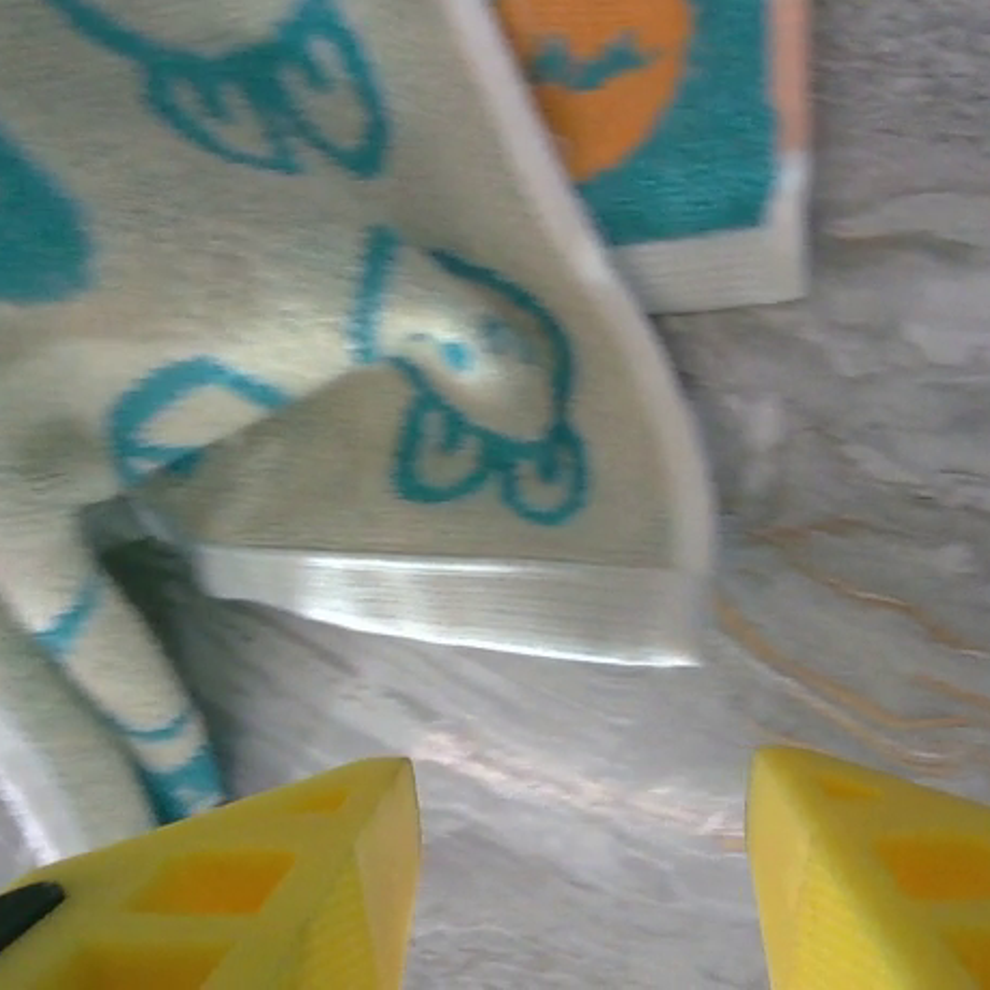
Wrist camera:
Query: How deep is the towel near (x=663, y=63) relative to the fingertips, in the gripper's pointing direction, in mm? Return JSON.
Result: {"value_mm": 85}
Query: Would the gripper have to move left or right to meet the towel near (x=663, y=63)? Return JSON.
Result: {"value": "right"}
